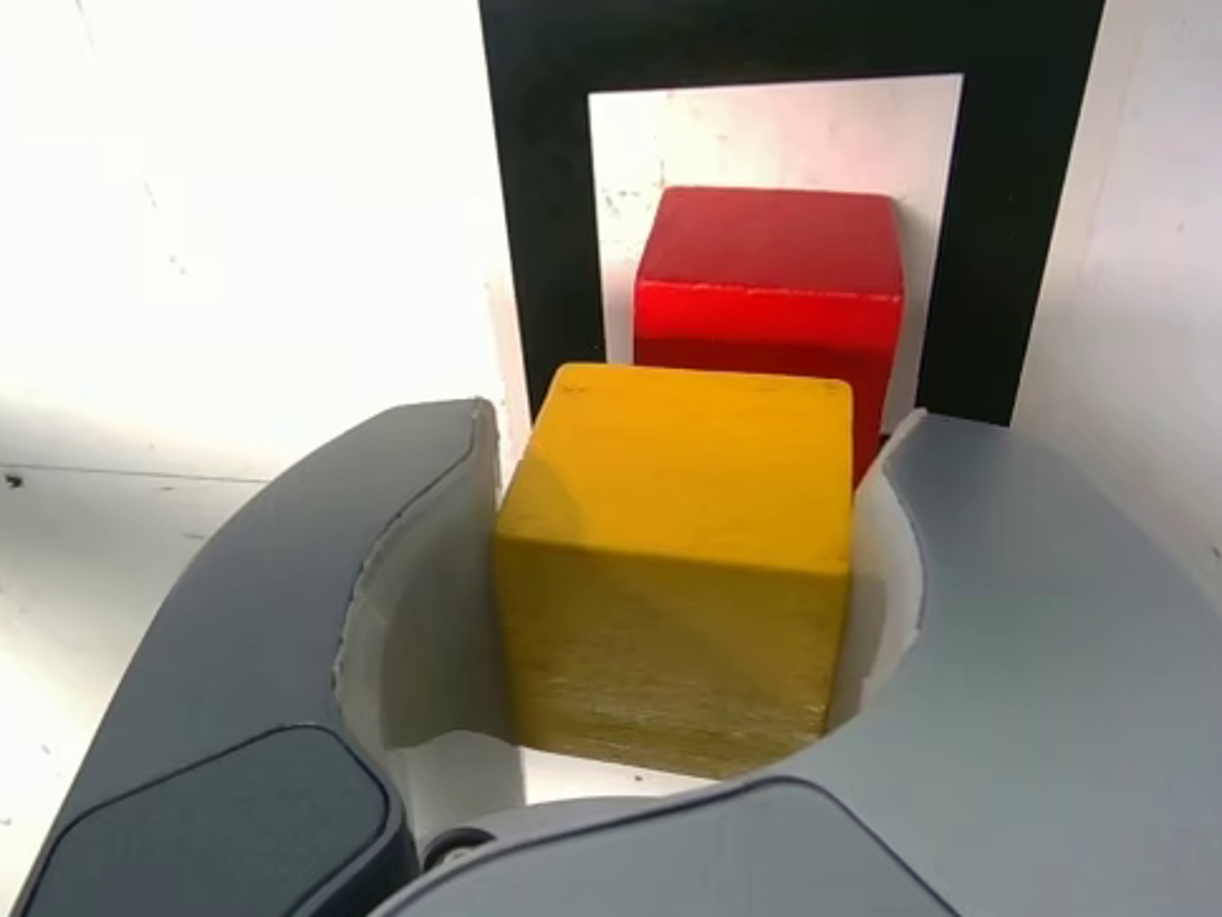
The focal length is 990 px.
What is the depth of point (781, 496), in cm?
11.1
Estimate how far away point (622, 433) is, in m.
0.123
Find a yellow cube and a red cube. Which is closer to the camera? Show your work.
Yellow cube: pixel (680, 564), depth ~ 10.6 cm
Red cube: pixel (771, 299), depth ~ 14.4 cm
Comparison: 10.6 < 14.4
Closer: yellow cube
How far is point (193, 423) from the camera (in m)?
0.248
